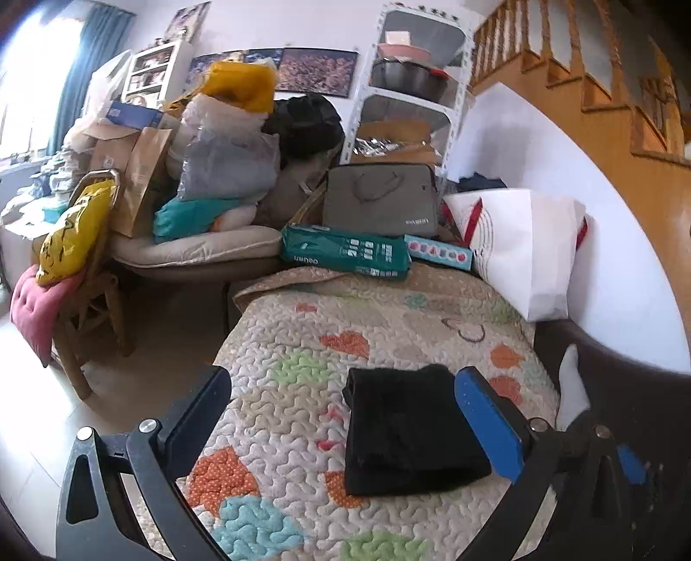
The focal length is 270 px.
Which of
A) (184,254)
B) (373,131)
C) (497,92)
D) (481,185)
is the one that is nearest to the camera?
(184,254)

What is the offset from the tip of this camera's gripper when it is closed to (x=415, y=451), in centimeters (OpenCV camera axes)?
(7.9, 14.3, 11.6)

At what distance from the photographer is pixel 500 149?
3.599 ft

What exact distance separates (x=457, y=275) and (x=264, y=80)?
885 millimetres

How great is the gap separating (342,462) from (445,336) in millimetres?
367

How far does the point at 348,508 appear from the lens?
0.706 ft

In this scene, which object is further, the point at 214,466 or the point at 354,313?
the point at 354,313

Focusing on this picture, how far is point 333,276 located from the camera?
0.65m

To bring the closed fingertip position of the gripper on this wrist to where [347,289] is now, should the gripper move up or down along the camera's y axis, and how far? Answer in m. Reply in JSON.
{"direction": "up", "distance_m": 0.035}

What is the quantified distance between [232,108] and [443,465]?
0.96 m

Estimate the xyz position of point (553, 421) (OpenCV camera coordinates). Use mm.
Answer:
(402, 253, 342)

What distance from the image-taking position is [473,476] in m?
0.24

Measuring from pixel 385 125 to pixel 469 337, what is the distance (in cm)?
91.5

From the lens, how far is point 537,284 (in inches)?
20.75

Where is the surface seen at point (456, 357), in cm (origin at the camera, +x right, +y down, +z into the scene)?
(22.7, 13.5, 48.7)

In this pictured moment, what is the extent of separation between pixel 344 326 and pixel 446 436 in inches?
11.87

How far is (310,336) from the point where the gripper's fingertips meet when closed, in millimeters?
352

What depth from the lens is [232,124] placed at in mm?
655

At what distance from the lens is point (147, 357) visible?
70.9 cm

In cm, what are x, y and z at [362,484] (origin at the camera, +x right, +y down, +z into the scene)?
(2.2, 21.7, 23.7)

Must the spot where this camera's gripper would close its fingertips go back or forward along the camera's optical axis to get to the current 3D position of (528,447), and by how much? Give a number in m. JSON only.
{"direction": "back", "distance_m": 0.075}

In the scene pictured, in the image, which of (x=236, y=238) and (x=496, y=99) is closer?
(x=236, y=238)

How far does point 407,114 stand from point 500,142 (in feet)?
2.05

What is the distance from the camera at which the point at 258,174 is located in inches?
30.17

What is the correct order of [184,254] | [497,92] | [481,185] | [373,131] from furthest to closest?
[497,92]
[373,131]
[481,185]
[184,254]

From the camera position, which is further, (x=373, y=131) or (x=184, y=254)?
(x=373, y=131)

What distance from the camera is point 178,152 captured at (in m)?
0.64
